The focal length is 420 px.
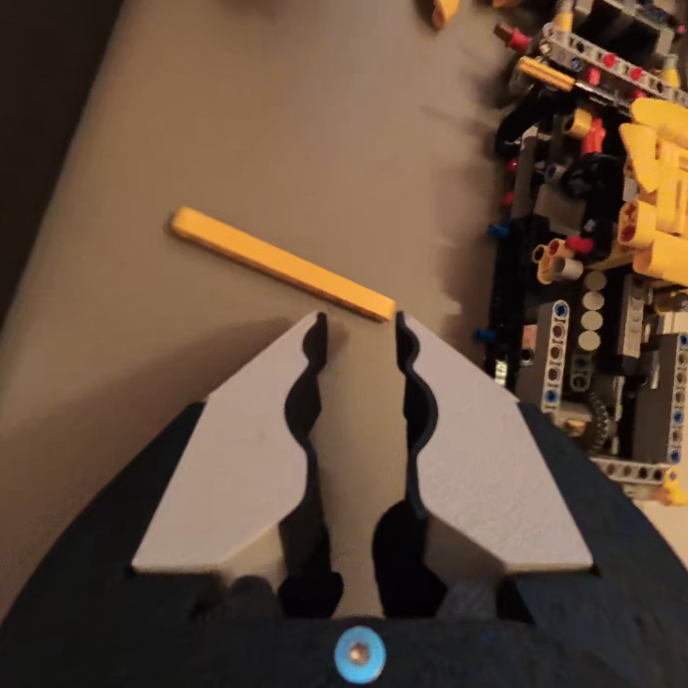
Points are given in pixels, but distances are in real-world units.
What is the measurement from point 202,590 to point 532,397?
131mm

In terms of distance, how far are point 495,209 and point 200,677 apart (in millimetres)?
201

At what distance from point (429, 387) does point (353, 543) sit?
9.9cm

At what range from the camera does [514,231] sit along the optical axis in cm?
18.5

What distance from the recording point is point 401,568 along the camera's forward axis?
17.0cm

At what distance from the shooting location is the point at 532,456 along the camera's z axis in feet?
0.26

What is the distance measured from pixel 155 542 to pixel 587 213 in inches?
8.01

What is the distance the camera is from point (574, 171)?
0.17 meters

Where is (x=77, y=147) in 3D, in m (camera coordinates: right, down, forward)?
(-0.088, -0.065, 0.150)

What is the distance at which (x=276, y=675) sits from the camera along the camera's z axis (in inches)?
1.84

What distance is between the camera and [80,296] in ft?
0.48

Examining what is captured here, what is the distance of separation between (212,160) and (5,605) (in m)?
0.16

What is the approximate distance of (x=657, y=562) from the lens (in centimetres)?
5.9

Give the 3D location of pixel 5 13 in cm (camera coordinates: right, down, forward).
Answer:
(-9.5, -9.3, 13.0)

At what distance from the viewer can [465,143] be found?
0.641 ft

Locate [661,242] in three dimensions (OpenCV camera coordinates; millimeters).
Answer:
(106, -34, 137)

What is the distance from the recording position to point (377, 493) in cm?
17.1

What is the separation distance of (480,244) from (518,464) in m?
0.14
